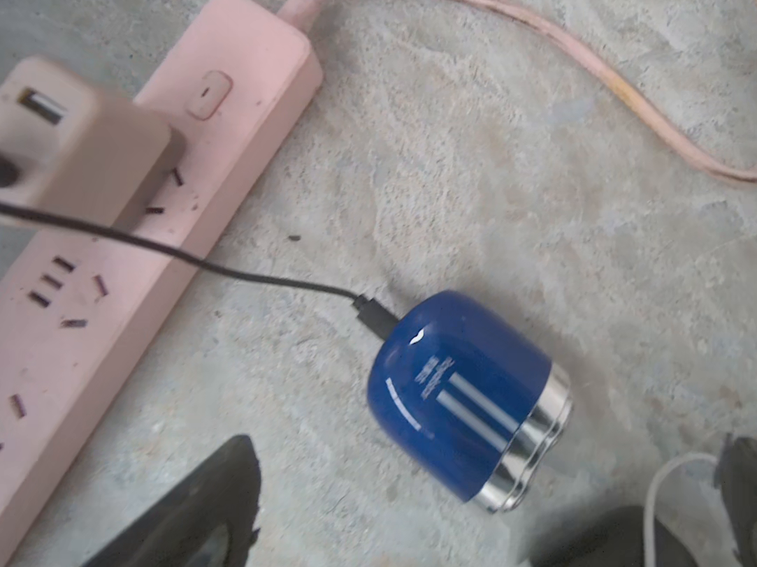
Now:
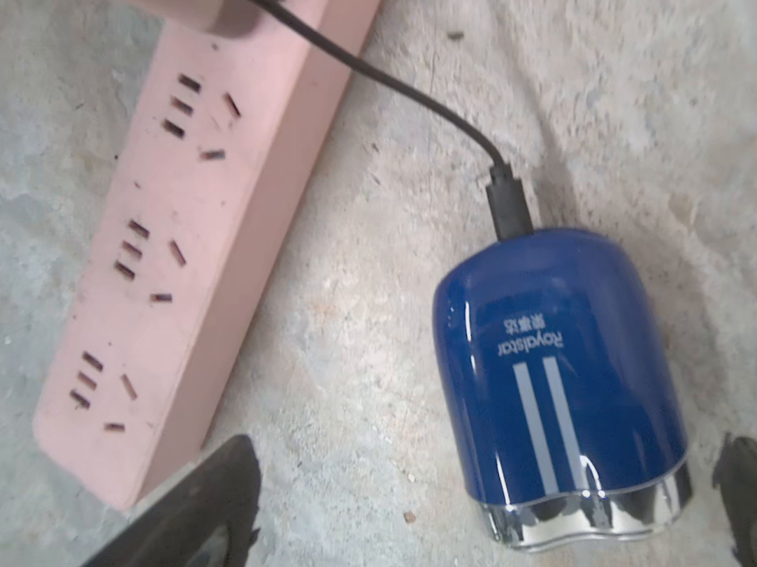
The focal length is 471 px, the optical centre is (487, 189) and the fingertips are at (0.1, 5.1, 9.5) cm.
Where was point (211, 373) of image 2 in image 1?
[21, 519]
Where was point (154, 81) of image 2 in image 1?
[27, 258]
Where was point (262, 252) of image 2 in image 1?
[99, 402]
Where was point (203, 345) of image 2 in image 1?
[25, 491]
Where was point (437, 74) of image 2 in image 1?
[276, 263]
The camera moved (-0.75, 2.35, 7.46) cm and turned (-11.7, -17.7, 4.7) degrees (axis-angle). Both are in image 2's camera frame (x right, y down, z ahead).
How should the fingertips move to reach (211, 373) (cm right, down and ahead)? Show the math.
Match in image 1: (21, 519)
Lens distortion: small, but non-square pixels can throw off triangulation
Estimated depth ~ 15.2 cm
Right of the camera ~ -8.9 cm
Down from the camera ~ 5.5 cm
Offset = (right, down, depth) - fingertips = (-8.9, 5.5, 15.2) - (0.1, 5.1, 9.5) = (-9.0, 0.4, 5.7) cm
Between the fingers? no
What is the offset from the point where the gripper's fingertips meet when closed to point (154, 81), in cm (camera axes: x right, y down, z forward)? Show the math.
Match in image 1: (27, 258)
Lens distortion: small
Corrected for the turn = (27, 258) rotated by (11.7, 17.7, -4.7) degrees = (256, 181)
Disparity in x = 256 - 154 = 102 px
Pixels from centre = 256 - 487 = -231 px
Depth = (focal length * move right - pixels from centre * move ahead) / disparity = (471 * (-0.75) - (-231) * 7.46) / 102 = (-353.25 - (-1723.26)) / 102 = 1370.01 / 102 = 13.4 cm
Right of the camera ~ -9.5 cm
Down from the camera ~ -2.9 cm
Offset = (right, down, depth) - fingertips = (-9.5, -2.9, 13.4) - (0.1, 5.1, 9.5) = (-9.6, -8.0, 3.9) cm
Between the fingers? no
